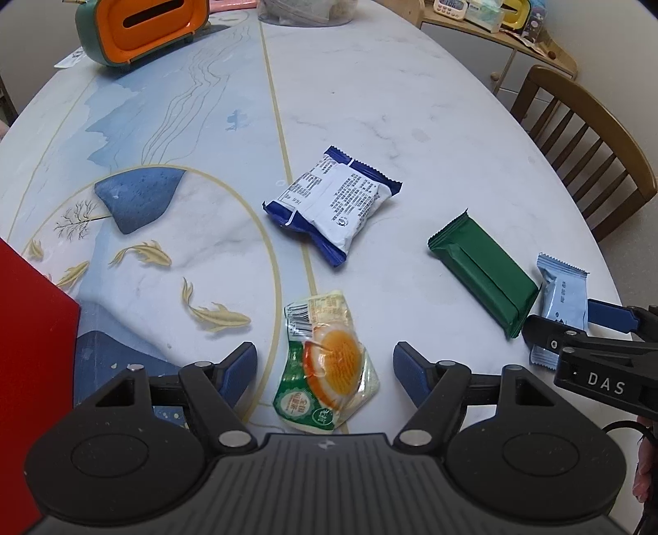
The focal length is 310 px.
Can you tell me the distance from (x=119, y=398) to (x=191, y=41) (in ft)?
1.750

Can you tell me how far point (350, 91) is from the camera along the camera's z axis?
0.296 metres

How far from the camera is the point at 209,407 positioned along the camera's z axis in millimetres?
72

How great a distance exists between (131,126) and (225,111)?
10.6 cm

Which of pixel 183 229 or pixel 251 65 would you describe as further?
pixel 251 65

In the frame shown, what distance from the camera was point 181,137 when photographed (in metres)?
0.243

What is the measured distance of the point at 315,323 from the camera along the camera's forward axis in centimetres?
14.3

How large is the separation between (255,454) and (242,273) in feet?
0.469

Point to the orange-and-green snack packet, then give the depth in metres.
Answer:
[326, 364], 0.133 metres

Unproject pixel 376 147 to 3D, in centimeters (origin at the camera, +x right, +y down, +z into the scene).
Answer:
(4.5, -11.1, 25.3)

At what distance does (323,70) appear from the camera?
0.319m

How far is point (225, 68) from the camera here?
1.022 ft

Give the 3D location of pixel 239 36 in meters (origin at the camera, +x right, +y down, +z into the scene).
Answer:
(-0.140, -0.385, 0.373)

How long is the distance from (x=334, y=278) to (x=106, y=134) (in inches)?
11.50

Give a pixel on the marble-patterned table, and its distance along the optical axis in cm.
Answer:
(370, 103), 28.9 cm

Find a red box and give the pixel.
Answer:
(32, 350)

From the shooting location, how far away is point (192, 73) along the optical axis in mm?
304

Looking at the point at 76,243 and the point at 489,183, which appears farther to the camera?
the point at 489,183

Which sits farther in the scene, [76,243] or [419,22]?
[419,22]

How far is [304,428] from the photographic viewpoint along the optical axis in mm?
129
